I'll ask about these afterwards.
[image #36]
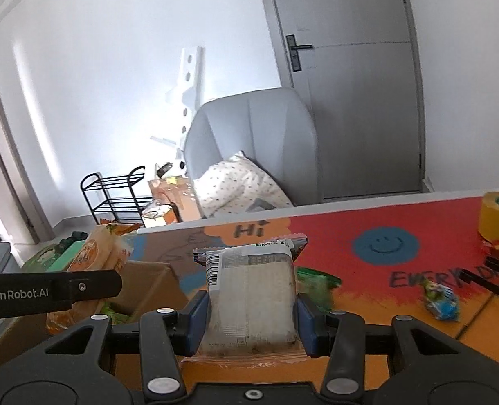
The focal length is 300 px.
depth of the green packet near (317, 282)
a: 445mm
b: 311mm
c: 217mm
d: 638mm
b
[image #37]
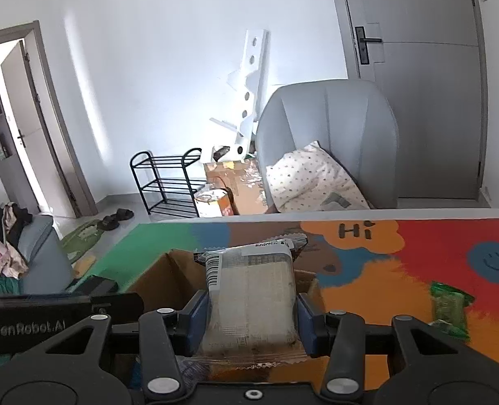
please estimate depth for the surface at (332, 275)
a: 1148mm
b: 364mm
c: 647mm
b
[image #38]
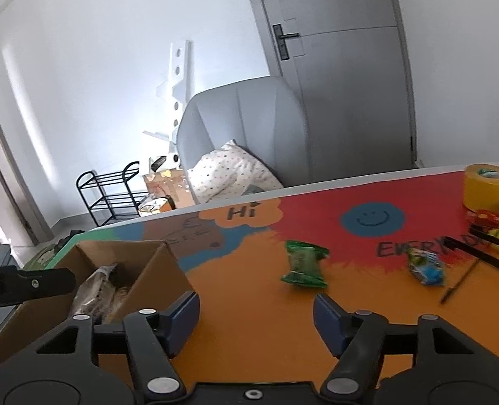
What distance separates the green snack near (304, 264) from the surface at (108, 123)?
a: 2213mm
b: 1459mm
a
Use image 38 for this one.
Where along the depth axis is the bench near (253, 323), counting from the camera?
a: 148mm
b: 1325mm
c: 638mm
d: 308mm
d
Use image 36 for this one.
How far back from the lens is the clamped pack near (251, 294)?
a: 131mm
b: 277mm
a
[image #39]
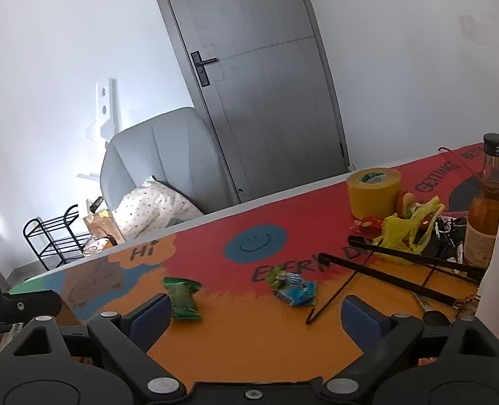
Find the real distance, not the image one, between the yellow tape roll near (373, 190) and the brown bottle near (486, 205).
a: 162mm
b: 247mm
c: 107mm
a
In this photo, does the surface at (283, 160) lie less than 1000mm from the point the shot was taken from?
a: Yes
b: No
b
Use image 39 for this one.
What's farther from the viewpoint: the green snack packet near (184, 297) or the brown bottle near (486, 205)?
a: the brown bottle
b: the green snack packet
b
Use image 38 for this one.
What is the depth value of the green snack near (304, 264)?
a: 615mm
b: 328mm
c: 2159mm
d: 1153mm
b
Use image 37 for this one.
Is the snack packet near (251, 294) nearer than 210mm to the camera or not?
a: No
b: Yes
b
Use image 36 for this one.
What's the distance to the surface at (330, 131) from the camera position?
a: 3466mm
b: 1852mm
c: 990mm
b
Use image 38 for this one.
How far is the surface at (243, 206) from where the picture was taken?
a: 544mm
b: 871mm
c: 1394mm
a
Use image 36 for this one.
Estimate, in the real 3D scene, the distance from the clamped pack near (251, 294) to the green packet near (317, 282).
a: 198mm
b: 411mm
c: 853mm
a
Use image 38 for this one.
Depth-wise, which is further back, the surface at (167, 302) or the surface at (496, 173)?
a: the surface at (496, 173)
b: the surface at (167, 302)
a
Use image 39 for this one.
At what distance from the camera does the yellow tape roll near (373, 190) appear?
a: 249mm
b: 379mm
b
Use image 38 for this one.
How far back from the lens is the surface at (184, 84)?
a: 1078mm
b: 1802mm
b
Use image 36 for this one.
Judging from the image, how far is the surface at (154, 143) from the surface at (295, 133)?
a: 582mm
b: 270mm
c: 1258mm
c
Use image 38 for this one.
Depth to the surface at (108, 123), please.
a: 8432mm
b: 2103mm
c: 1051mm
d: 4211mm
b
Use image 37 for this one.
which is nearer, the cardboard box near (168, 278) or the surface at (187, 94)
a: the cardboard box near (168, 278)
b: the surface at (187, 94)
a
